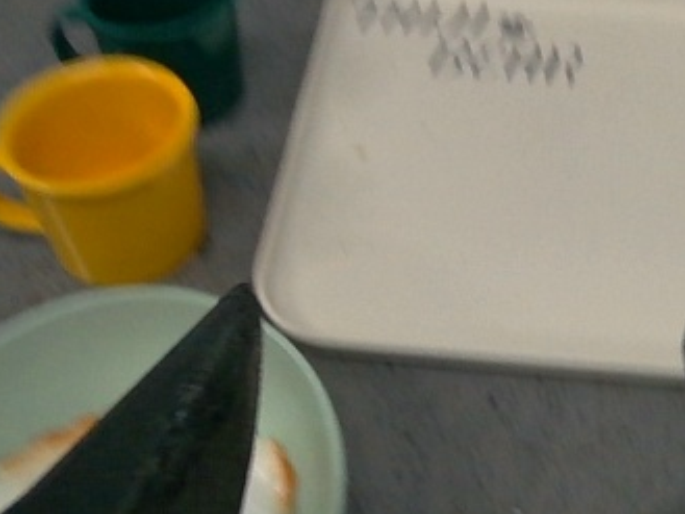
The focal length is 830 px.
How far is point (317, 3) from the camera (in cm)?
52.5
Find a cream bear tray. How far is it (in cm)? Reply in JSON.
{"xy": [527, 159], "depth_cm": 41.6}
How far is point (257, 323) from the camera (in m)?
0.100
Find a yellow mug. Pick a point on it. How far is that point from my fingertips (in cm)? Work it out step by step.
Where the fingertips would meet: pixel (470, 316), depth ≈ 10.2 cm
Yellow mug: pixel (92, 138), depth ≈ 35.6 cm
Forward = object depth - fingertip depth = 35.6 - 10.2 = 25.4 cm
Right of the fingertips ≈ -13.6 cm
Down from the fingertips ≈ -3.0 cm
Distance = √(forward² + right² + down²) = √(25.4² + (-13.6)² + (-3.0)²) = 29.0 cm
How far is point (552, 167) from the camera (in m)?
0.412
